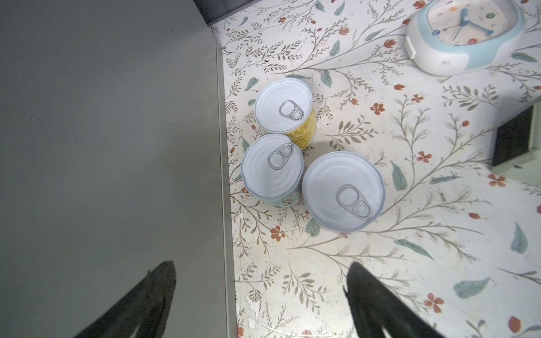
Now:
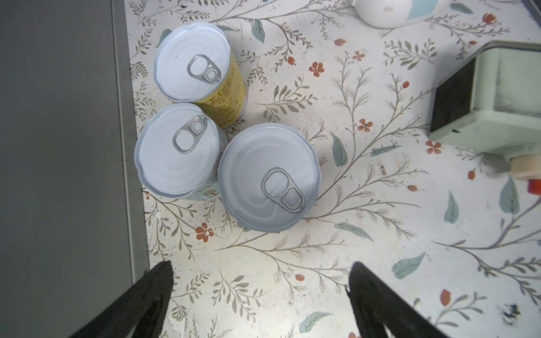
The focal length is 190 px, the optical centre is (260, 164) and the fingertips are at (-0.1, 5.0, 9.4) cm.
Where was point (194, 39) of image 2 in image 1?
[284, 89]
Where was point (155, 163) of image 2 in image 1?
[254, 174]
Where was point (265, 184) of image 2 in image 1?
[339, 195]
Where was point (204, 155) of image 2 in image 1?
[291, 171]
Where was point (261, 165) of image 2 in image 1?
[336, 181]
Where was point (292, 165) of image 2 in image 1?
[361, 184]
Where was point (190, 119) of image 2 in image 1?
[280, 145]
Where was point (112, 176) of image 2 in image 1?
[215, 182]
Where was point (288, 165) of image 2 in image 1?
[358, 184]
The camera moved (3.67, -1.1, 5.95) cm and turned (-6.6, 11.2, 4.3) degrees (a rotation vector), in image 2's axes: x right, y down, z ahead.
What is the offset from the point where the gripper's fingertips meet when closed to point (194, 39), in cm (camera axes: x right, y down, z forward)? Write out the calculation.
Match in image 1: (284, 89)
Lens distortion: small
Without the rotation = (284, 89) rotated by (6.6, -11.2, -4.3) degrees = (240, 62)
Parallax in x = 240 - 194 = 46 px
Pixels from centre = 240 - 260 = -20 px
Depth = (focal length · move right - pixels from centre · move ahead) / parallax = (190 · 3.67 - (-20) · 5.95) / 46 = (697.3 - (-119)) / 46 = 816.3 / 46 = 17.7 cm
Right of the camera ≈ -6.2 cm
Down from the camera ≈ -11.0 cm
Offset = (right, down, depth) - fingertips = (-6.2, -11.0, 17.7) - (-0.1, 5.0, 9.4) = (-6.1, -16.0, 8.3) cm
Between the fingers? no
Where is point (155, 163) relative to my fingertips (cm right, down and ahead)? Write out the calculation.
Match in image 1: (254, 174)
Lens distortion: small
Without the rotation = (254, 174) rotated by (6.6, -11.2, -4.3) degrees = (216, 154)
Parallax in x = 216 - 155 = 61 px
Pixels from centre = 216 - 260 = -44 px
Depth = (focal length · move right - pixels from centre · move ahead) / parallax = (190 · 3.67 - (-44) · 5.95) / 61 = (697.3 - (-261.8)) / 61 = 959.1 / 61 = 15.7 cm
Right of the camera = (x - centre x) · depth / focal length = (155 - 260) · 15.7 / 190 = -8.7 cm
Down from the camera = (y - centre y) · depth / focal length = (163 - 164) · 15.7 / 190 = -0.1 cm
Offset = (right, down, depth) - fingertips = (-8.7, -0.1, 15.7) - (-0.1, 5.0, 9.4) = (-8.6, -5.1, 6.3) cm
Between the fingers? no
